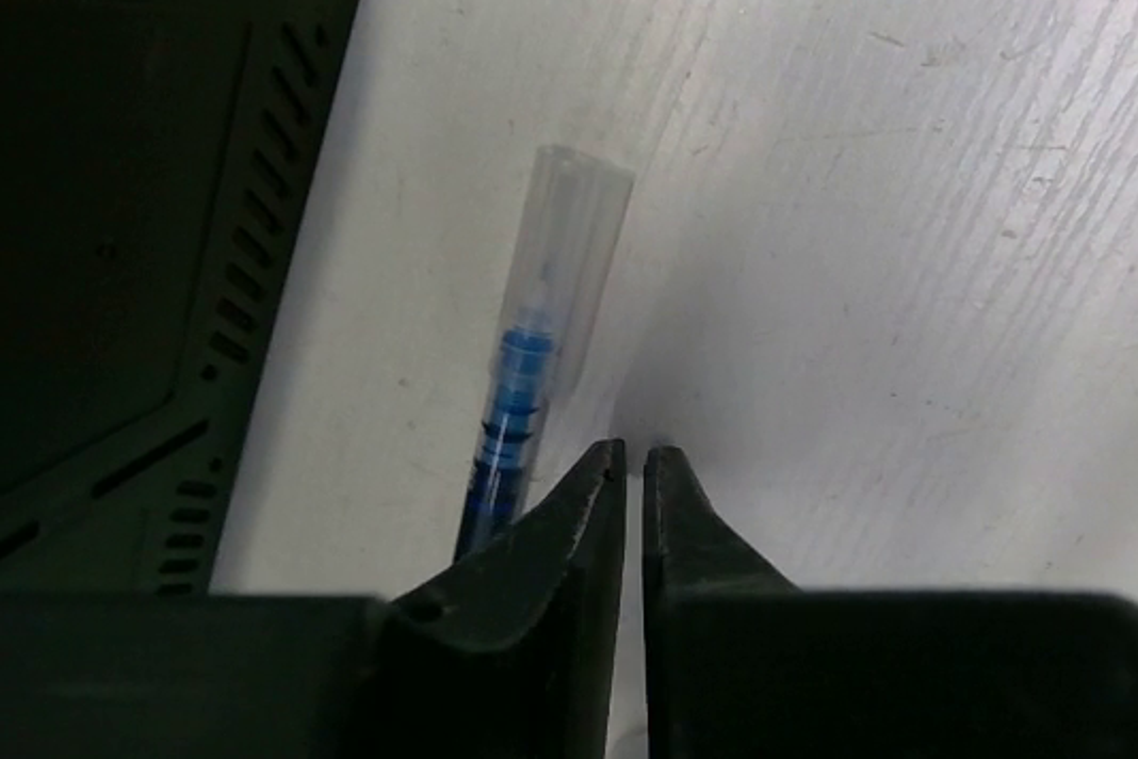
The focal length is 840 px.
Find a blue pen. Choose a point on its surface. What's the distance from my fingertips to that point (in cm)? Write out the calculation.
Where the fingertips would meet: at (635, 465), depth ≈ 14.9 cm
Blue pen: at (580, 192), depth ≈ 13.9 cm
Ahead = object depth - fingertip depth = 13.9 - 14.9 = -1.0 cm
Right of the fingertips ≈ -0.9 cm
Down from the fingertips ≈ -4.6 cm
Straight-line distance = sqrt(ahead^2 + right^2 + down^2) = sqrt((-1.0)^2 + (-0.9)^2 + (-4.6)^2) = 4.8 cm
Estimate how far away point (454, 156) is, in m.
0.140
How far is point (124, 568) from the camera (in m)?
0.142
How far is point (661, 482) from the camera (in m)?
0.124
